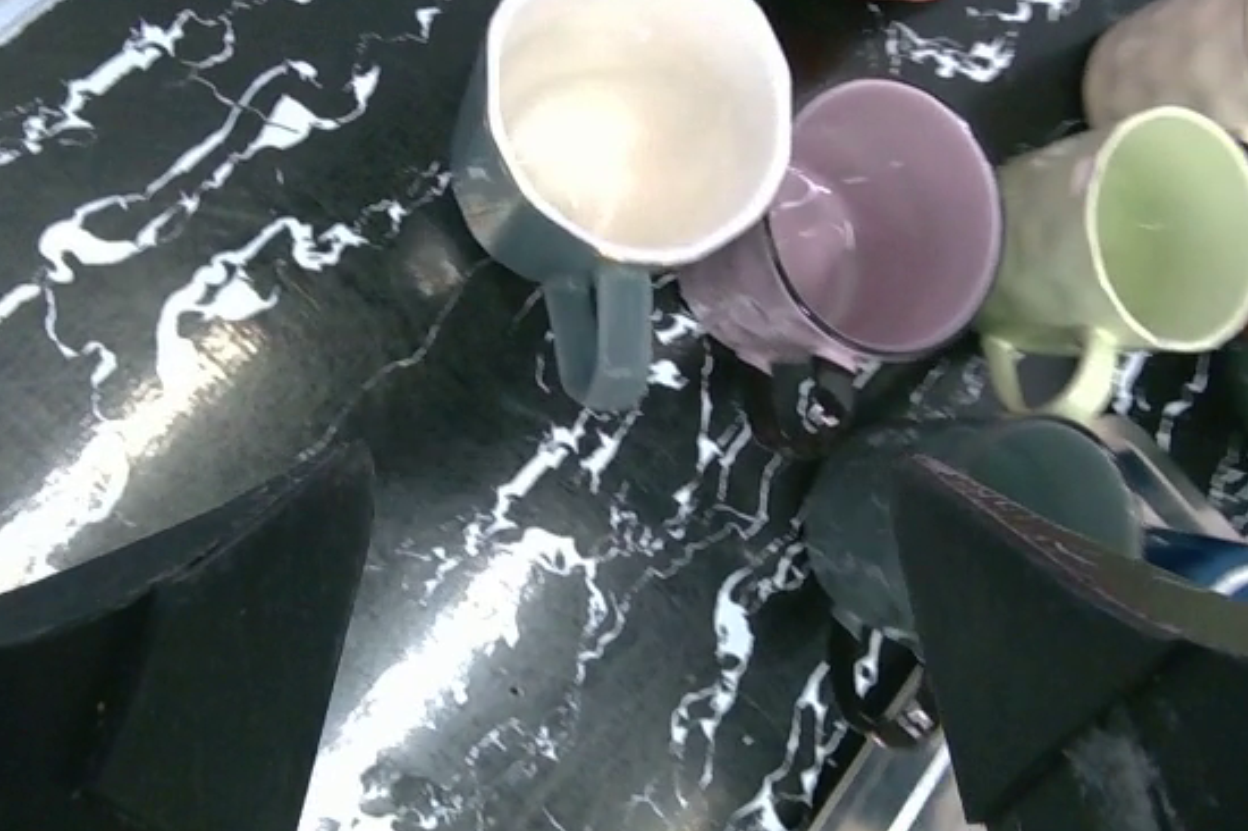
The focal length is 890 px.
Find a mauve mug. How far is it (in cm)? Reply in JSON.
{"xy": [867, 262], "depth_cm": 34.5}
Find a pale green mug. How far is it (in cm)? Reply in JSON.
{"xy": [1135, 221], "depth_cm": 35.3}
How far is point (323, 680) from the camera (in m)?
0.125
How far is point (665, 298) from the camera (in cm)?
34.1
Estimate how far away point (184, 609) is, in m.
0.085
